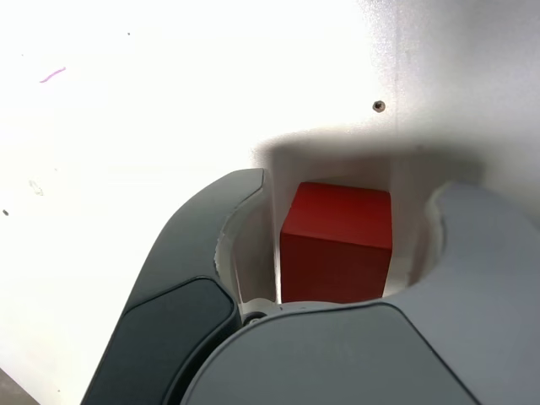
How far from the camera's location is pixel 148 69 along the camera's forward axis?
0.148 meters

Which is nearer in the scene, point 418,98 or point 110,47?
point 418,98

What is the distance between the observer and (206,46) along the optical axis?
135 millimetres

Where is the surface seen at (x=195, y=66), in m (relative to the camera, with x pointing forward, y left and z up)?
(0.141, 0.031, 0.059)

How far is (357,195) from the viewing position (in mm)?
145

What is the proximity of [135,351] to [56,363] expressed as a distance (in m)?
0.408

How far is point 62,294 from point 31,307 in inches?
2.46

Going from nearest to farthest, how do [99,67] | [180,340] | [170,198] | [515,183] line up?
[180,340], [515,183], [99,67], [170,198]

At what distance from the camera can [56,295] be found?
0.287 metres

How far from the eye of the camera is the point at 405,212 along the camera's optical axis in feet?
0.488

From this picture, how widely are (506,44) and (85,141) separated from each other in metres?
0.195

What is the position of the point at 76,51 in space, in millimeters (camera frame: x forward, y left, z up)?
(154, 90, 71)

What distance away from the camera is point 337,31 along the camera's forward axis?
0.388ft

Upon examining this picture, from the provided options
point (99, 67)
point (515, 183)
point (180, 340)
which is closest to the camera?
point (180, 340)

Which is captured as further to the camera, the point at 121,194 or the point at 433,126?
the point at 121,194

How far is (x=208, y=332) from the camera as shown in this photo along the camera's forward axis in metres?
0.064

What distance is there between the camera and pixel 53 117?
179mm

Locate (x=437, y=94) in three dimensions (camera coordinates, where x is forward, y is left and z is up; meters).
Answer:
(0.120, -0.062, 0.040)

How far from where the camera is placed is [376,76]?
0.402 feet

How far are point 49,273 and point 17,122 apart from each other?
13.7cm

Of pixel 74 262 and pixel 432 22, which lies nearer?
pixel 432 22

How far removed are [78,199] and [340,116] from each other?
6.75 inches
